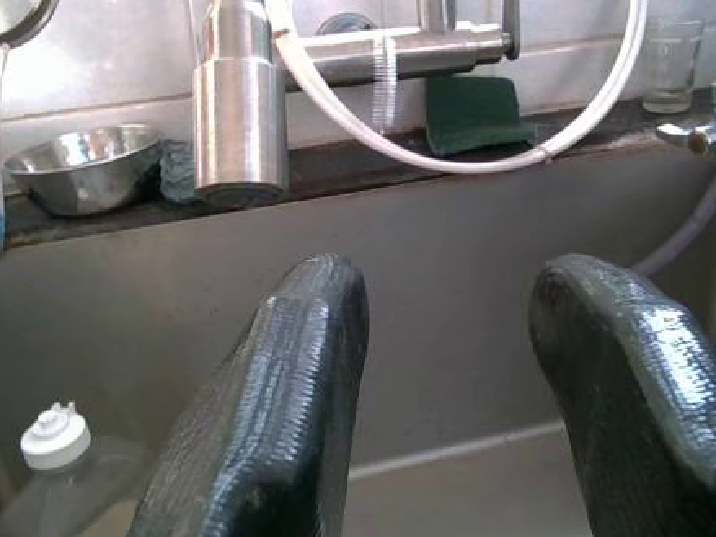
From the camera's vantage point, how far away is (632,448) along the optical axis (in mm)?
66

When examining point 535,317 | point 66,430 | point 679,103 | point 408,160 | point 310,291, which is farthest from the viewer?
point 679,103

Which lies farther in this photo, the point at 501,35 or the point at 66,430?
the point at 501,35

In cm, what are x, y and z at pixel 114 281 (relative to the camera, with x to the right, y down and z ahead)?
(-14.0, 0.7, 38.7)

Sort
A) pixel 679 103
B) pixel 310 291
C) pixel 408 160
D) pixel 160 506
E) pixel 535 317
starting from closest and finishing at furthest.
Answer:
pixel 160 506, pixel 310 291, pixel 535 317, pixel 408 160, pixel 679 103

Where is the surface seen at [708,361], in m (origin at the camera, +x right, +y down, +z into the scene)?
(0.035, 0.009, 0.063)

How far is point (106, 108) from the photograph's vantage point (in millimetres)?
408

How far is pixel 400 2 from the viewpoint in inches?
15.55

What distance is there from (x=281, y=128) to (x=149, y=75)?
0.272 meters

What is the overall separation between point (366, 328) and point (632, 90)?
0.413m

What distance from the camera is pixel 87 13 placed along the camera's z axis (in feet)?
1.260

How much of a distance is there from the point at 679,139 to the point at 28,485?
1.157 ft

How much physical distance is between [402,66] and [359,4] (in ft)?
0.192

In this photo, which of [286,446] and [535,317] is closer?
[286,446]

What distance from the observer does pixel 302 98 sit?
40.1cm

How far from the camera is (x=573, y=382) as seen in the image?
3.36 inches

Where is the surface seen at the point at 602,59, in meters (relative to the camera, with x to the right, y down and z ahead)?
(0.171, -0.146, 0.435)

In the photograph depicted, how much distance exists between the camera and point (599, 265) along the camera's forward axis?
87 millimetres

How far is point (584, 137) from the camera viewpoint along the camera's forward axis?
410 mm

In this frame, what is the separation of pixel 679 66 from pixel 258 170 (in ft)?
1.239

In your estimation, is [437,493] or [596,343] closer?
[596,343]

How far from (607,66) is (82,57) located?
34.4 cm

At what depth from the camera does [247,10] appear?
0.167m
